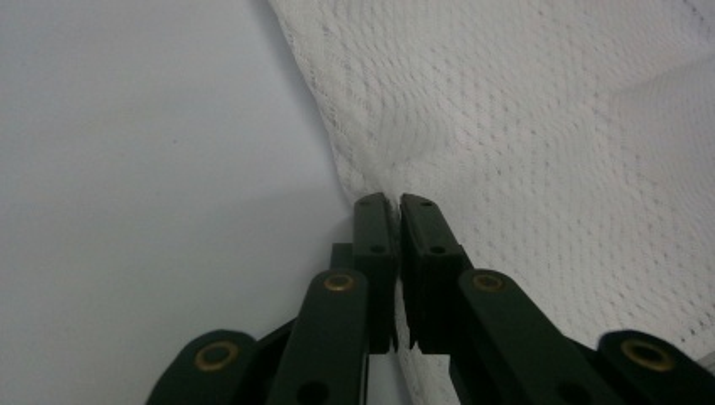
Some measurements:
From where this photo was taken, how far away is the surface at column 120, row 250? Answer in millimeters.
88
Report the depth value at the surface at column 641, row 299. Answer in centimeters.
14.6
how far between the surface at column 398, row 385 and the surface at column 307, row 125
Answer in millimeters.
77
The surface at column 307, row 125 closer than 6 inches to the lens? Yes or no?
Yes.
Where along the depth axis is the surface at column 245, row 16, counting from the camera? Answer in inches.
4.5
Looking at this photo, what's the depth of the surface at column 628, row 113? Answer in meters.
0.170
